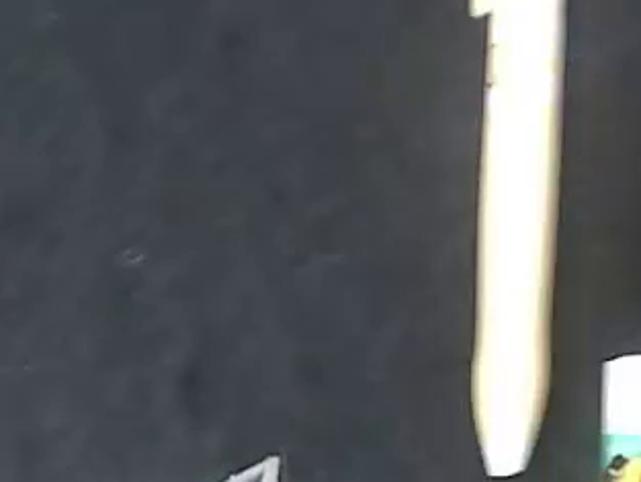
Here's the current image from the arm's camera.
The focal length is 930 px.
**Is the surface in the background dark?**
Yes, the background surface is a dark grey or black.

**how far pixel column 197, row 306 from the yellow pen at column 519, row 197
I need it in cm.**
7.0 centimeters

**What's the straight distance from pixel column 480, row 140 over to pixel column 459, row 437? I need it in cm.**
5.9 centimeters

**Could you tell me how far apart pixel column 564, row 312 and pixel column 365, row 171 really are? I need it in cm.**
5.0 centimeters

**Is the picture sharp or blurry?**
The picture is rather blurry, with little fine detail.

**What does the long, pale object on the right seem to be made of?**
Probably plastic

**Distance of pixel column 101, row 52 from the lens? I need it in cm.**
21.7 centimeters

